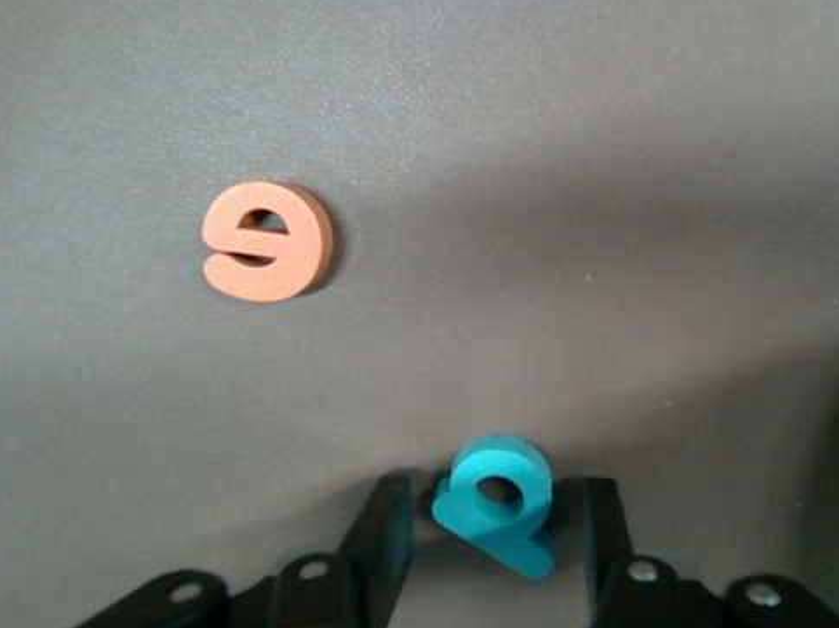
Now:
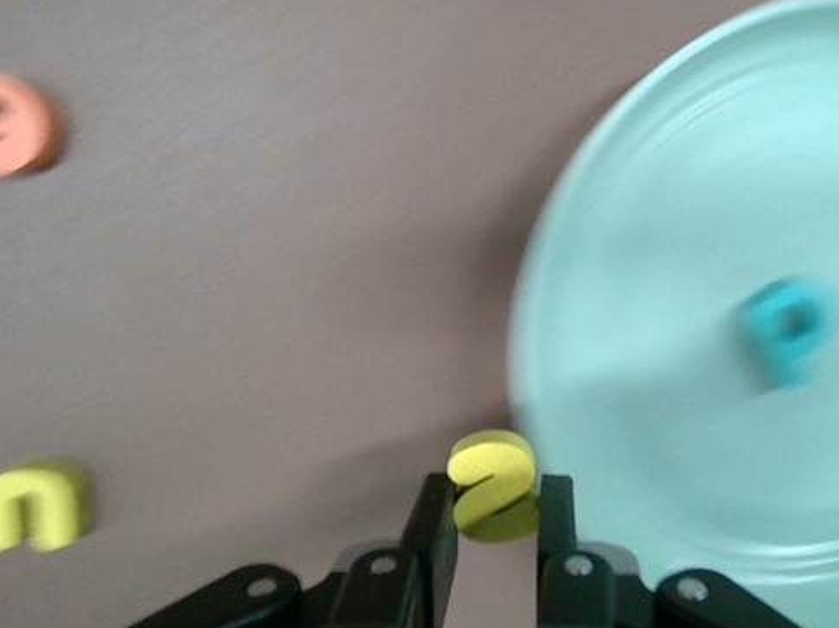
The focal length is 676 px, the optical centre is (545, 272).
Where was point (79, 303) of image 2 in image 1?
[339, 451]
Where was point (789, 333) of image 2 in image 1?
out of view
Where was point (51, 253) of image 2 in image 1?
[311, 390]
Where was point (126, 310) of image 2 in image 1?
[394, 461]
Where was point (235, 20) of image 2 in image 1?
[554, 105]
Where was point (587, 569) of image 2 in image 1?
on the gripper
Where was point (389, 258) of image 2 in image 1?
[721, 408]
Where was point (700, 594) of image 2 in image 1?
on the gripper
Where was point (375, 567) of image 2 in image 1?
on the gripper
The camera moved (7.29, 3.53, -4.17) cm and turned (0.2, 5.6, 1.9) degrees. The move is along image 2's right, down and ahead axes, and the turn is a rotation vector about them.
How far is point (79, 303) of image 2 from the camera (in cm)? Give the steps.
Same point in image 1: (339, 451)
Lens distortion: small
Without the rotation = (339, 451) rotated by (-0.2, -5.6, -1.9) degrees = (271, 468)
Disparity in x = 271 − 79 = 192 px
Pixels from centre = 271 − 545 = -274 px
Depth = (focal length × move right − pixels from centre × move ahead) / disparity = (676 × 7.29 − (-274) × (-4.17)) / 192 = (4928.04 − 1142.58) / 192 = 3785.46 / 192 = 19.7 cm
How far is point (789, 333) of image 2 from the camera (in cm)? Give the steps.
Same point in image 1: out of view, so can't triangulate
Depth ≈ 21.1 cm
